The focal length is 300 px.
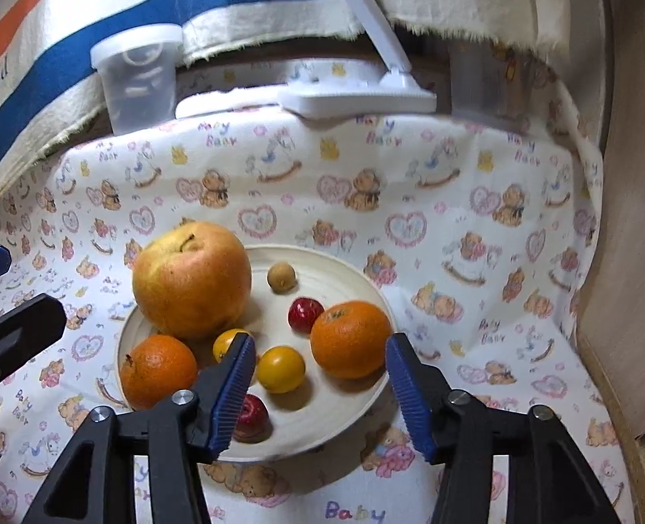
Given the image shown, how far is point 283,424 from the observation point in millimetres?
149

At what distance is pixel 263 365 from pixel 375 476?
0.089 m

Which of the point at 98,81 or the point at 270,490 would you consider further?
the point at 98,81

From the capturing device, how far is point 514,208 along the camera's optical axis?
0.700ft

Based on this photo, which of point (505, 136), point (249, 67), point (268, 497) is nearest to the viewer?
point (268, 497)

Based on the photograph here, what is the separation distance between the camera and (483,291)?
0.747 feet

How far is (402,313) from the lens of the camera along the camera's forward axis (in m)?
0.239

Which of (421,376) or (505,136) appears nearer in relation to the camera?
(421,376)

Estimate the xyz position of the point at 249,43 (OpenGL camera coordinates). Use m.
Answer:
(-0.069, 0.206, -0.221)

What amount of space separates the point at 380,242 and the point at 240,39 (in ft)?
0.758

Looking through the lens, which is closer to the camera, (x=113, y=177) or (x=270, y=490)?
(x=270, y=490)

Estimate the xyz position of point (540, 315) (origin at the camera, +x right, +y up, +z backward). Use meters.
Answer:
(0.225, -0.055, -0.245)

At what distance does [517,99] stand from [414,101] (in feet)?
0.312

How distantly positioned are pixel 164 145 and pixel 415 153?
21.2cm

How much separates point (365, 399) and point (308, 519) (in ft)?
0.242

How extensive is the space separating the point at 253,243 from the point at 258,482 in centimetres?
19.9

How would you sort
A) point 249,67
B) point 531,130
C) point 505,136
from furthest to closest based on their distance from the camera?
point 249,67 → point 531,130 → point 505,136

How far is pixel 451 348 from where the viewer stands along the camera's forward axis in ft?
0.754

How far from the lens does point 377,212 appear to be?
0.244 m

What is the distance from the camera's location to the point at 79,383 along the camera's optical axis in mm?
156

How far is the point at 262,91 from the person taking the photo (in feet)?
0.816

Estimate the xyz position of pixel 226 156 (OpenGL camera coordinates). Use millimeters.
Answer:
(-79, 86, -226)

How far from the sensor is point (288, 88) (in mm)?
215
